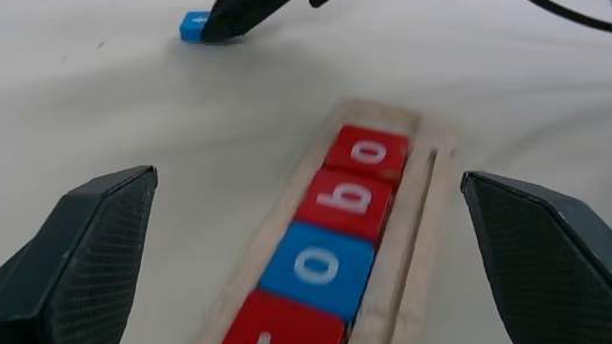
depth reading for the block at (319, 267) - 142 mm
estimated width of the block at (319, 267) - 30 mm
